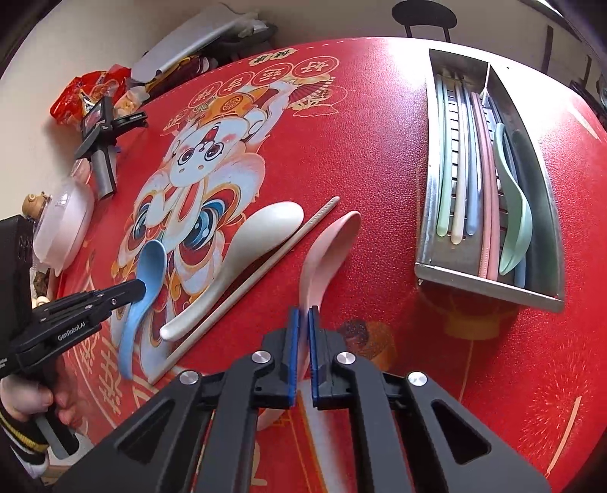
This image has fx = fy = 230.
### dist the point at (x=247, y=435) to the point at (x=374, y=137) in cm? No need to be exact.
22 cm

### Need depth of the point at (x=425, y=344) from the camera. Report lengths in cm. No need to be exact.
12 cm

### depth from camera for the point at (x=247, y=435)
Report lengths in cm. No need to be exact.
5 cm

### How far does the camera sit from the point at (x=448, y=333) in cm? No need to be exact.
11 cm

